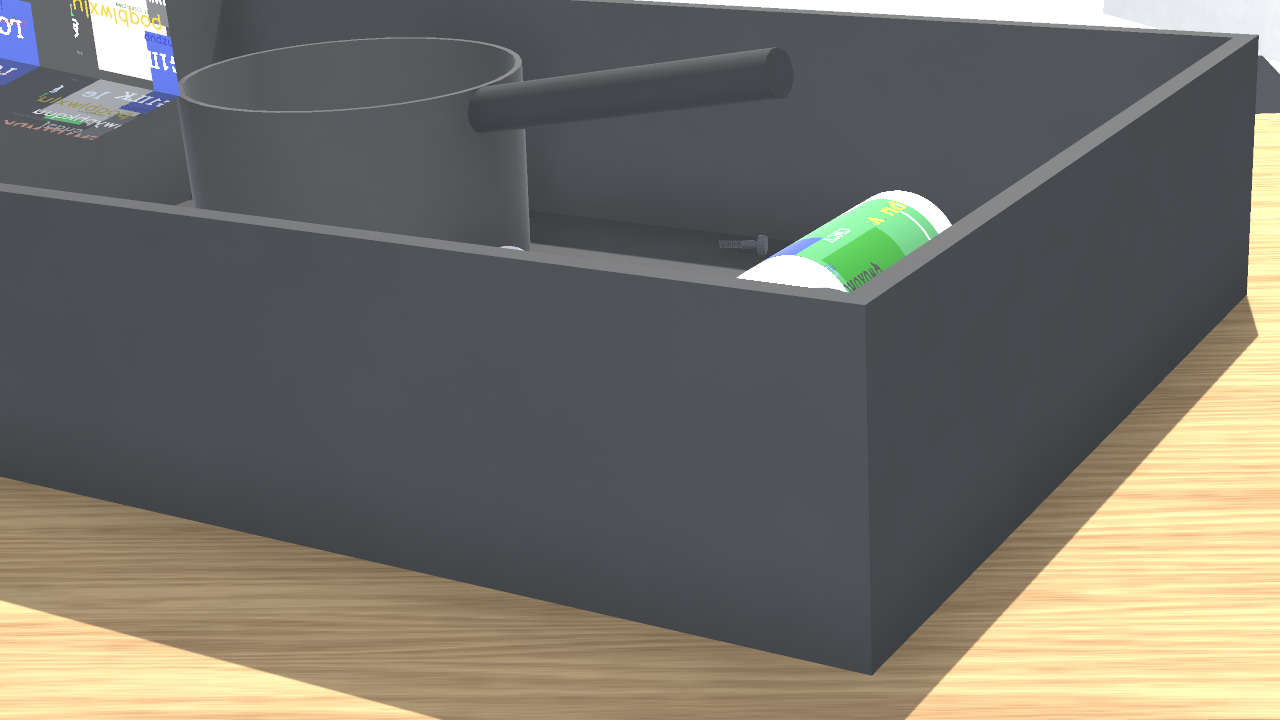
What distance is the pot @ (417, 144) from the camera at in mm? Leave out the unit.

979

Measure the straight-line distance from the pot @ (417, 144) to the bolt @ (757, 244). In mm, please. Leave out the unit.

182

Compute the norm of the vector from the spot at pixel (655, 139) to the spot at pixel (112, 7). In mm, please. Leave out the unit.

281

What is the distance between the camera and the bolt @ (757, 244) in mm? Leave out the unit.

1050

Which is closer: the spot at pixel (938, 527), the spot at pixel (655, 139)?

spot at pixel (938, 527)

